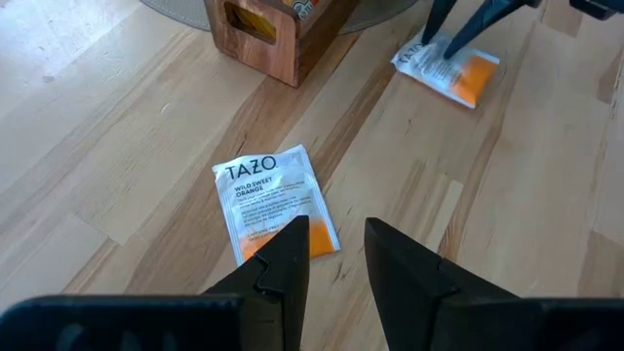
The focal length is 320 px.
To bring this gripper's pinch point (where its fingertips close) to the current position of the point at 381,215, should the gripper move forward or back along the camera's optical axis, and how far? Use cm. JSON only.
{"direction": "forward", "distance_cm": 11.1}

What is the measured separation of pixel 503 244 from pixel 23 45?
396 millimetres

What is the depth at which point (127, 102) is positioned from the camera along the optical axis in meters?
0.238

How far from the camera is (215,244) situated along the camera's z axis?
20.3 centimetres

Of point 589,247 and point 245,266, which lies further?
point 589,247

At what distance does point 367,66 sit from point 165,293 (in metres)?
0.229

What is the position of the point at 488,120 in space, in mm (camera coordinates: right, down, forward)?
(145, -48, 260)

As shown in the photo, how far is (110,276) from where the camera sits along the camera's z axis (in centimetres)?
18.9

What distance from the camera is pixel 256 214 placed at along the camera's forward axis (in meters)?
0.209

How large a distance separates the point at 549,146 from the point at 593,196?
0.048 meters

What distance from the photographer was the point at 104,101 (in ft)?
0.775

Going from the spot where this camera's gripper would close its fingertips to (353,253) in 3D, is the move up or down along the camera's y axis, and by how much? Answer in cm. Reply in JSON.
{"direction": "down", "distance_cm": 3.0}

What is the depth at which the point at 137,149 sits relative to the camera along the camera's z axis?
22.3 centimetres

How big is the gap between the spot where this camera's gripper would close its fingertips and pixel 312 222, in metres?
0.103

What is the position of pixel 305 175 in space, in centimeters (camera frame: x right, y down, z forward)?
(-0.6, -0.2, 22.4)

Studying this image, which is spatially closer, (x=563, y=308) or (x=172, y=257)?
(x=563, y=308)

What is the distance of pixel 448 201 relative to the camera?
22.9 centimetres

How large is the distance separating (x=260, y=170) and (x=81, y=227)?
119mm

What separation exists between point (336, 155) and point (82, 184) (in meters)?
0.176

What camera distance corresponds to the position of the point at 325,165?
0.760 ft

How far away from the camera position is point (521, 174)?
9.55 inches

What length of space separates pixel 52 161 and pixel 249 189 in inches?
5.38

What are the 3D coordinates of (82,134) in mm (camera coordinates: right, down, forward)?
(-166, -32, 224)

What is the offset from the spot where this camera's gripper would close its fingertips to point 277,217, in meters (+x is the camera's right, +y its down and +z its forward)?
(-0.035, 0.007, 0.100)

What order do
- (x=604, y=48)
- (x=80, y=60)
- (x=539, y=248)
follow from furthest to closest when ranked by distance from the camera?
(x=604, y=48)
(x=80, y=60)
(x=539, y=248)

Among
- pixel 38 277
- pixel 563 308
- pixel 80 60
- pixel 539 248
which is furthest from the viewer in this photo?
pixel 80 60
